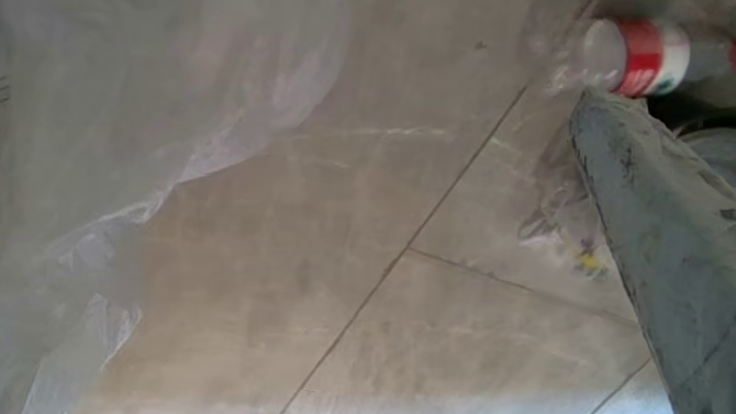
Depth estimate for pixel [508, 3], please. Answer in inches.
23.7 inches
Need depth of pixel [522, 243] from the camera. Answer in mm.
772 millimetres
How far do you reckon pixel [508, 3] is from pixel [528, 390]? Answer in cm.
51.6 centimetres
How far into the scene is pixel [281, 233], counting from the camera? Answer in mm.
688 millimetres
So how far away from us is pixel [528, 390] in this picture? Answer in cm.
93.0 centimetres
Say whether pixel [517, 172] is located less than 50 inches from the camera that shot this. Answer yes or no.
Yes
